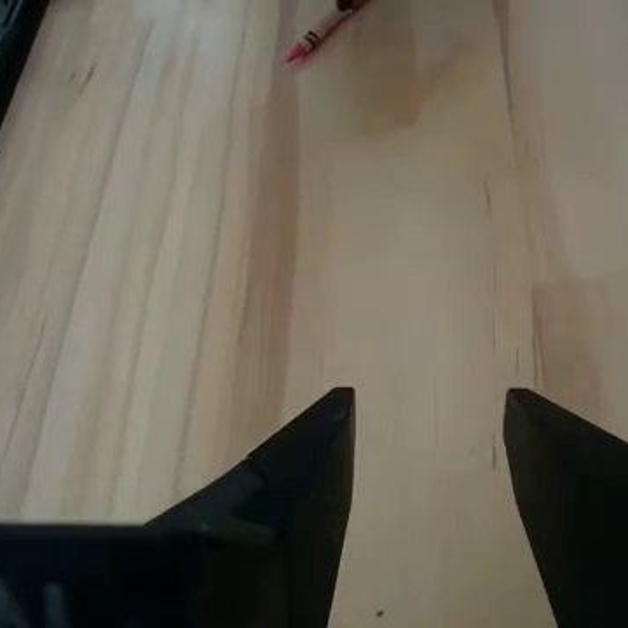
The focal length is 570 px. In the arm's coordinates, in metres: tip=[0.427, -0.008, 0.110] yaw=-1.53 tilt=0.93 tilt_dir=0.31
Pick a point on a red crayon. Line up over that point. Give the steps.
Red crayon: at (320, 34)
Going straight down, the gripper lands at: (519, 519)
Gap right in the image ≈ -0.081 m
Gap up in the image ≈ 0.288 m
Image right, in the arm's axes = (cos(yaw), sin(yaw)) = (cos(-1.53), sin(-1.53)) = (0.041, -0.999)
Image up, in the arm's axes = (-sin(yaw), cos(yaw)) = (0.999, 0.041)
Move = gap right · image right + gap up · image up = -0.081 · (0.041, -0.999) + 0.288 · (0.999, 0.041) = (0.284, 0.093) m
Goal = tip + move = (0.427, -0.008) + (0.284, 0.093) = (0.711, 0.085) m
Distance to move = √(0.284² + 0.093²) = 0.299 m
Lined up before moving (within 0.02 m)? 0.299 ≥ 0.02, so no
